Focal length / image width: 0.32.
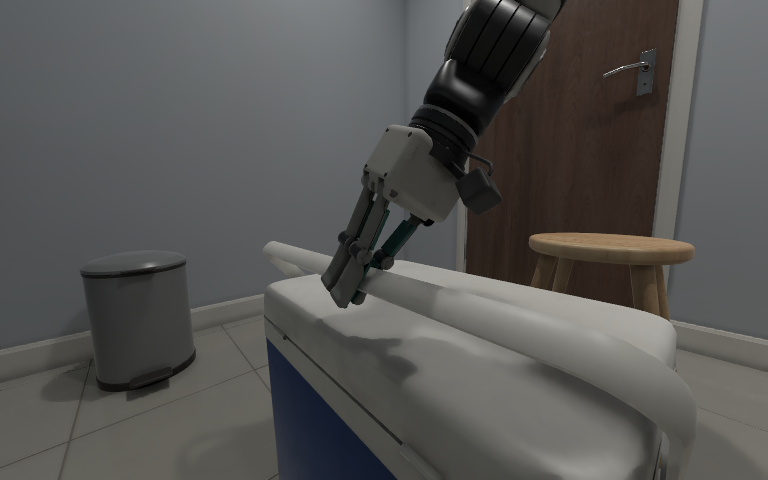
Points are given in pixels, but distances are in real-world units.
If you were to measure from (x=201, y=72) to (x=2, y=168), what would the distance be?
2.234ft

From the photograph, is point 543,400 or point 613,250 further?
point 613,250

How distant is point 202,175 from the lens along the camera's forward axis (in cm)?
115.3

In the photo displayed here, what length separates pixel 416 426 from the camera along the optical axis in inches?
7.88

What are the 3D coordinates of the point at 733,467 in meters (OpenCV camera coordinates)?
(0.706, 0.459, 0.556)

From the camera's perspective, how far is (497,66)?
0.220 meters

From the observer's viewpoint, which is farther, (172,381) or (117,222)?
(117,222)

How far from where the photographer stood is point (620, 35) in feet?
3.464

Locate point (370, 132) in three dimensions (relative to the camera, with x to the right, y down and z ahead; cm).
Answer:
(-8.4, -67.1, 171.8)

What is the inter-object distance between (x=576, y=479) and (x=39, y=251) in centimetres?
141.1

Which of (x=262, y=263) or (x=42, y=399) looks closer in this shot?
(x=42, y=399)

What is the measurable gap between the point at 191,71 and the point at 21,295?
3.124 feet

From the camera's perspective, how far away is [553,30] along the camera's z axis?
121.4cm

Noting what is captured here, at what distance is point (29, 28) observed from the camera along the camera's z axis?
82.9cm

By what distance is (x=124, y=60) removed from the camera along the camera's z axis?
96.9cm

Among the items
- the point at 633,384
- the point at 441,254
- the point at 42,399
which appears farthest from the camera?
the point at 441,254

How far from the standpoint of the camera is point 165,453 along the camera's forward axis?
0.598 metres

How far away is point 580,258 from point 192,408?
1.006 m

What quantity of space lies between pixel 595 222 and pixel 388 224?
1.130 metres

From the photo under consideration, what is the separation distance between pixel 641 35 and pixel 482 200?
1405 mm

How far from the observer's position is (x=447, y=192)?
0.820ft

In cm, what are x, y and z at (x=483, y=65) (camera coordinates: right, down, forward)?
(8.1, -14.2, 22.4)

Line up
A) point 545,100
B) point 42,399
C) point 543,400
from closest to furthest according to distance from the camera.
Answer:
point 543,400
point 42,399
point 545,100
